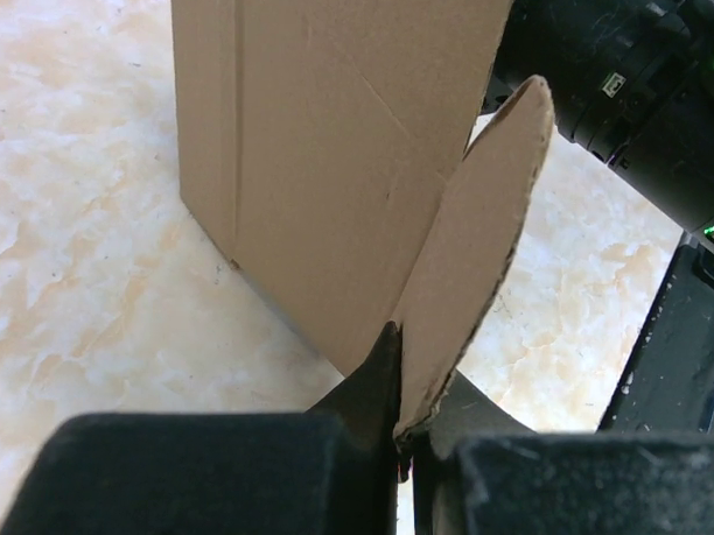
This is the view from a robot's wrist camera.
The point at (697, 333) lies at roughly 34.3cm from the camera.
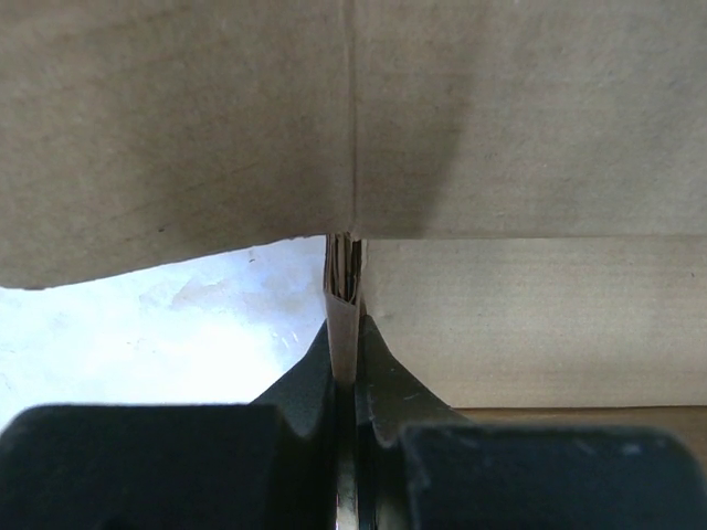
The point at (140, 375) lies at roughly 16.9cm from the camera.
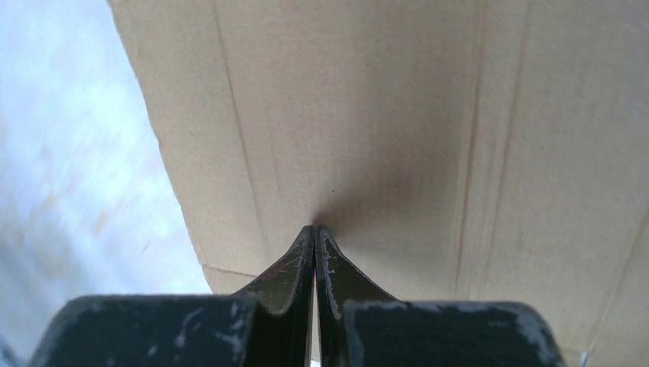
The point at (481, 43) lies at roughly 9.5cm from the camera.
